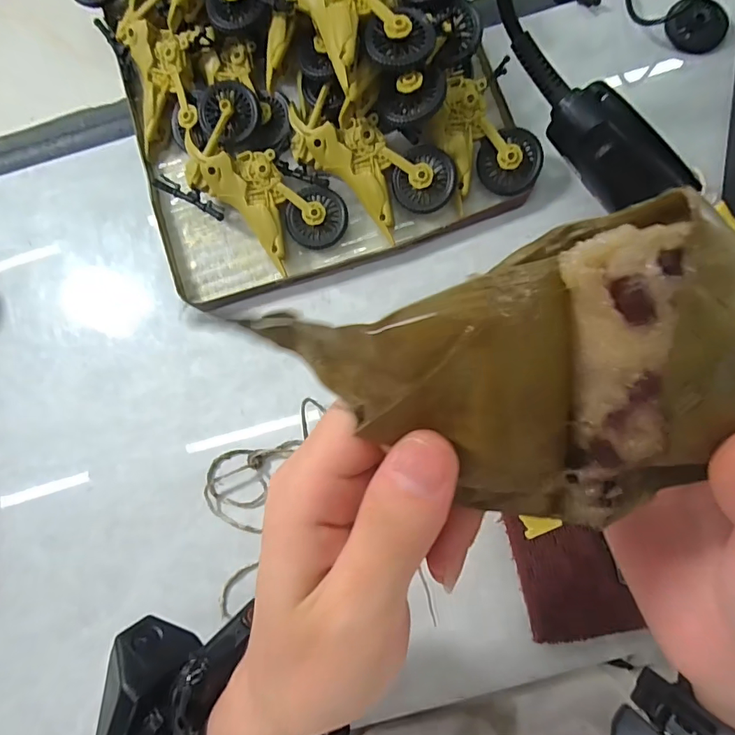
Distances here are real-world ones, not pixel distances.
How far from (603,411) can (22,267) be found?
0.361 meters

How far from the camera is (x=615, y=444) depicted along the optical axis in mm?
107

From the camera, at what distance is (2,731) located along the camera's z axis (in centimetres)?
26.7

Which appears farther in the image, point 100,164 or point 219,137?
point 100,164

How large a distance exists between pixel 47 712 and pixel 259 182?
0.340 metres

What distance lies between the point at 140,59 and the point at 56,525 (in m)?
0.300

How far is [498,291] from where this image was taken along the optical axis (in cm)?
9.3

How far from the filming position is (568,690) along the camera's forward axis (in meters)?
0.260

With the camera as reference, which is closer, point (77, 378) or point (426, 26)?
point (426, 26)

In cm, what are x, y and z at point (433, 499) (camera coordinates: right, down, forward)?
(1.5, 3.1, 10.6)

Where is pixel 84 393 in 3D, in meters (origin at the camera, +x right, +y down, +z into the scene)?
(-0.184, 0.017, 0.295)

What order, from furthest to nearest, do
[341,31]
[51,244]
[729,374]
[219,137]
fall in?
[51,244], [219,137], [341,31], [729,374]

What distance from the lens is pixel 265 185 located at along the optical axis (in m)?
0.281

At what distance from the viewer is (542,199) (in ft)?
0.967

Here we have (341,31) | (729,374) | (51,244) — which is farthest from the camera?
(51,244)

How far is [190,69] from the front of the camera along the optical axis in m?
0.294

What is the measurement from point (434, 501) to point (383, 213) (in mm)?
213

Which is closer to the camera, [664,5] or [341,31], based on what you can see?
[341,31]

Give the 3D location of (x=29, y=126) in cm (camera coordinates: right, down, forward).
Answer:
(-24.8, -17.7, 33.3)

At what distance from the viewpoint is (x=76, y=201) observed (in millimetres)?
321

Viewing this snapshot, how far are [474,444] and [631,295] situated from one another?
0.152 ft

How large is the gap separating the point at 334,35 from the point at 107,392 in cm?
25.1

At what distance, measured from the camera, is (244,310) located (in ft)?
0.992
